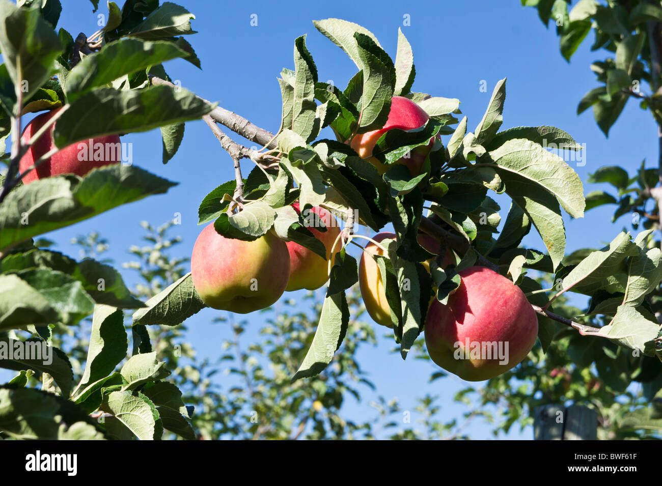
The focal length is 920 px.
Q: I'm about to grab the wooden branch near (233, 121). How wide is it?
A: about 0.5in
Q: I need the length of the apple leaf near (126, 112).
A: about 3.3in
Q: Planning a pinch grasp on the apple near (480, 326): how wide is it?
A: about 3.2in
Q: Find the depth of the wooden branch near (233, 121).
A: about 28.2in
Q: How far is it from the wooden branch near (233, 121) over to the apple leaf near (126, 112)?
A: about 9.4in
